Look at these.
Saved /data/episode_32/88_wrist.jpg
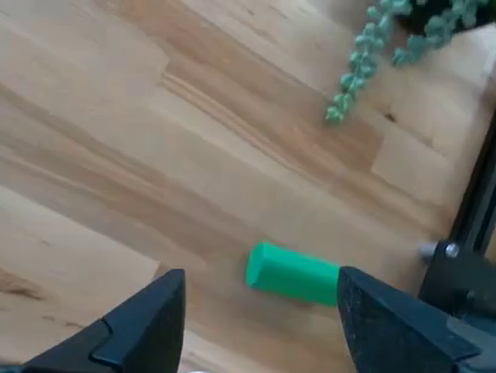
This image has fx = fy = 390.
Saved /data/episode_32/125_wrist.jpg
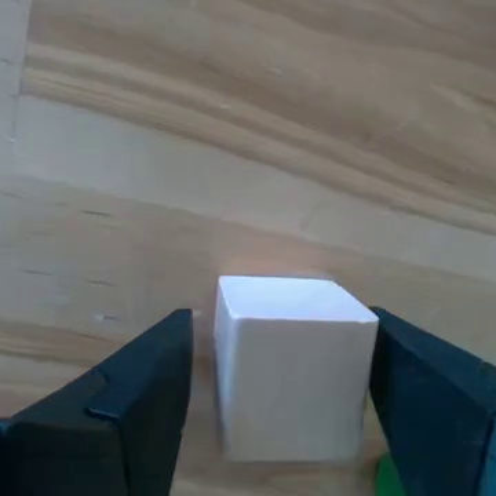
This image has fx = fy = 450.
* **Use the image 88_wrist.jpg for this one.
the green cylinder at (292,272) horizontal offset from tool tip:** 3.1 centimeters to the right
